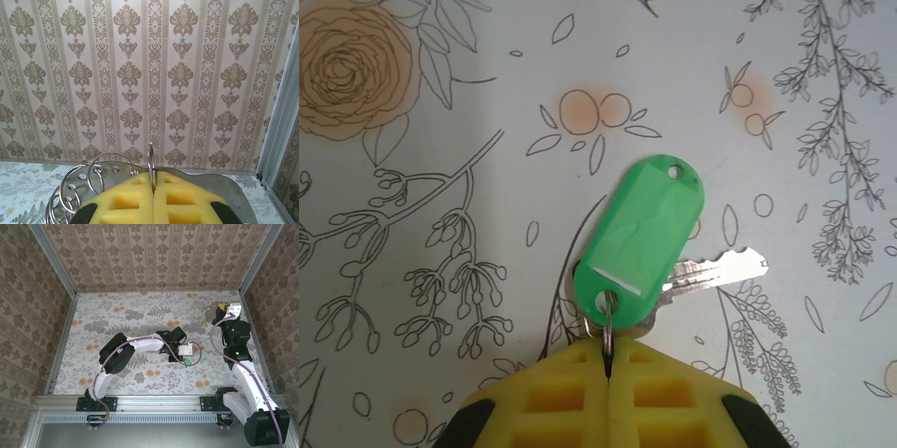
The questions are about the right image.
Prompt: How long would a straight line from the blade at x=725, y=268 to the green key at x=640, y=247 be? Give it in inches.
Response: 1.0 inches

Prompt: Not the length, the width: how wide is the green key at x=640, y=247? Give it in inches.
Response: 0.9 inches

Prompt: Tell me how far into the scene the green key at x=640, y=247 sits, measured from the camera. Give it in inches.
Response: 3.7 inches

